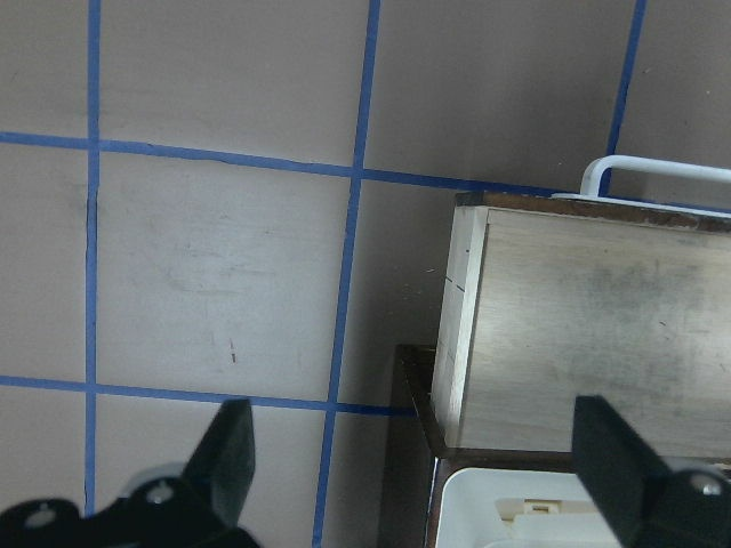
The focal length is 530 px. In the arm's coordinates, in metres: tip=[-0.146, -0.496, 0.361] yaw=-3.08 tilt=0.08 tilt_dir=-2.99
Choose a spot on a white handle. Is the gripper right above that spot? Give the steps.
White handle: at (625, 162)
Going straight down, the gripper lands at: (366, 239)
Offset right in the image ~ 0.171 m
Offset up in the image ~ 0.069 m
Image right, in the arm's axes = (cos(yaw), sin(yaw)) = (cos(-3.08), sin(-3.08)) = (-0.998, -0.062)
Image up, in the arm's axes = (-sin(yaw), cos(yaw)) = (0.062, -0.998)
Move = offset right * image right + offset up * image up = 0.171 * (-0.998, -0.062) + 0.069 * (0.062, -0.998) = (-0.166, -0.079) m
Target = tip + move = (-0.146, -0.496) + (-0.166, -0.079) = (-0.312, -0.575) m
Distance to move = sqrt((-0.166)**2 + (-0.079)**2) = 0.184 m
Lined up (within 0.02 m)? 0.184 >= 0.02, so no
